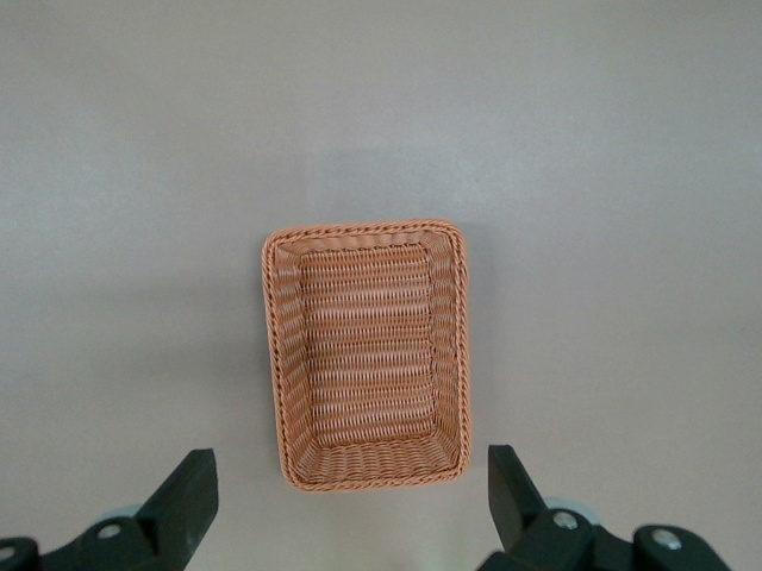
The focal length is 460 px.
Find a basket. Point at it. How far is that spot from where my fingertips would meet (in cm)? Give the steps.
Where the fingertips would meet: at (353, 455), depth ≈ 16.4 cm
Basket: at (366, 297), depth ≈ 61.7 cm
Forward = object depth - fingertip depth = 61.7 - 16.4 = 45.3 cm
Right of the fingertips ≈ -1.3 cm
Down from the fingertips ≈ -4.6 cm
Distance = √(forward² + right² + down²) = √(45.3² + (-1.3)² + (-4.6)²) = 45.6 cm
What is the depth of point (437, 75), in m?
0.580
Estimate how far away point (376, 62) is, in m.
0.576
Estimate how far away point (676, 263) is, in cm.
62.5
